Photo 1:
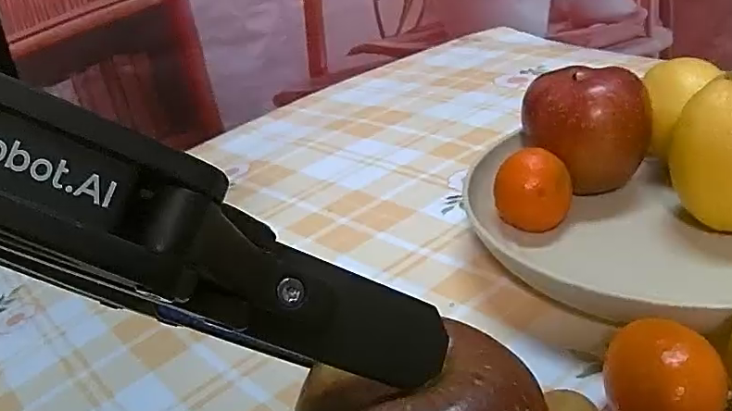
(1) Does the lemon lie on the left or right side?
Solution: right
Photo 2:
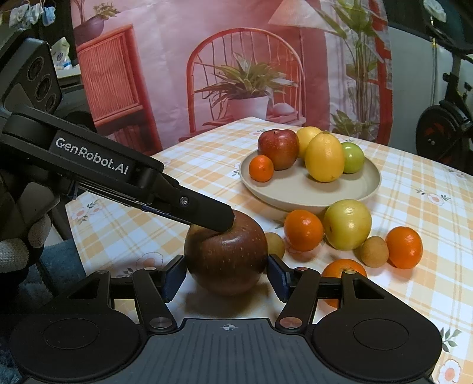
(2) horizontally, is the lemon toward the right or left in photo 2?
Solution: right
